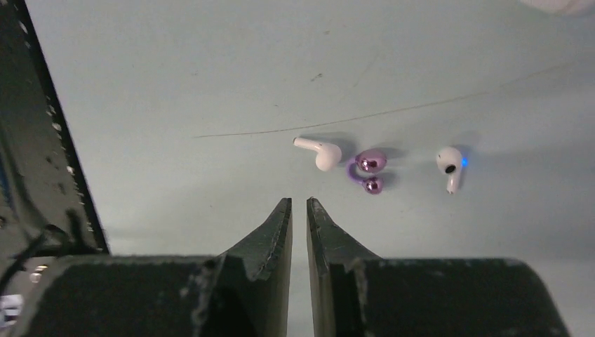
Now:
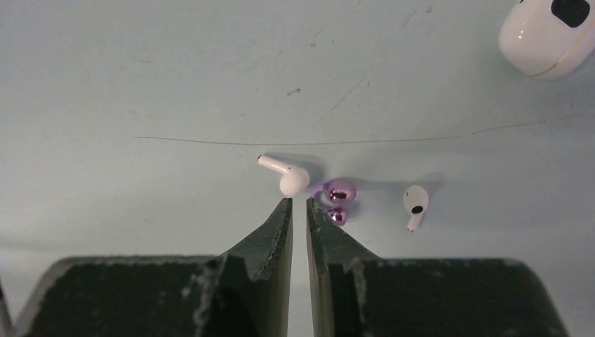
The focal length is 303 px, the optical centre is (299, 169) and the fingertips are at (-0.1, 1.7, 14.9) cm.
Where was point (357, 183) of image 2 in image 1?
[388, 151]
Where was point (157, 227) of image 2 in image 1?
[221, 212]
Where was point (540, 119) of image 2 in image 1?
[579, 58]
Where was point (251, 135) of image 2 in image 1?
[285, 121]
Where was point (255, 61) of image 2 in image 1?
[280, 57]
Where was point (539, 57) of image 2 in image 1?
out of view
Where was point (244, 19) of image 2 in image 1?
[266, 23]
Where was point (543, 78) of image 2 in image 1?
[570, 14]
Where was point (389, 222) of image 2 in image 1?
[427, 185]
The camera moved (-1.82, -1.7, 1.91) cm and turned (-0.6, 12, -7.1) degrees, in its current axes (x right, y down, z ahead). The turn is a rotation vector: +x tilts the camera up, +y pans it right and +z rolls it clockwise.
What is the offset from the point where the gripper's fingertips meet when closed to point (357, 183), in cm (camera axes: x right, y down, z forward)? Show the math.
Match in image 1: (388, 151)
Lens distortion: small
With the camera's turn undone = (388, 151) rotated by (0.6, -12, 7.1) degrees = (324, 155)
Shift in x = 324 − 357 = -33 px
Pixels from centre = 324 − 299 = 25 px
Depth = (focal length × move right − pixels from centre × move ahead) / shift = (303 × (-1.82) − 25 × 1.91) / (-33) = (-551.46 − 47.75) / (-33) = -599.21 / (-33) = 18.2 cm
Right of the camera = (x − centre x) × depth / focal length = (357 − 299) × 18.2 / 303 = 3.5 cm
Down from the camera = (y − centre y) × depth / focal length = (183 − 169) × 18.2 / 303 = 0.8 cm
Offset = (right, down, depth) − fingertips = (3.5, 0.8, 18.2) − (-0.1, 1.7, 14.9) = (3.6, -0.9, 3.3) cm
Between the fingers? no
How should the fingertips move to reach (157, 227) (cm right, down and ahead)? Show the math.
Match in image 1: (221, 212)
Lens distortion: small
With the camera's turn undone = (221, 212) rotated by (0.6, -12, 7.1) degrees = (144, 197)
Shift in y = 197 − 227 = -30 px
Pixels from centre = 197 − 169 = 28 px
Depth = (focal length × move down − pixels from centre × move ahead) / shift = (303 × (-1.7) − 28 × 1.91) / (-30) = (-515.1 − 53.48) / (-30) = -568.58 / (-30) = 19.0 cm
Right of the camera = (x − centre x) × depth / focal length = (157 − 299) × 19.0 / 303 = -8.9 cm
Down from the camera = (y − centre y) × depth / focal length = (227 − 169) × 19.0 / 303 = 3.6 cm
Offset = (right, down, depth) − fingertips = (-8.9, 3.6, 19.0) − (-0.1, 1.7, 14.9) = (-8.8, 1.9, 4.1) cm
Between the fingers? no
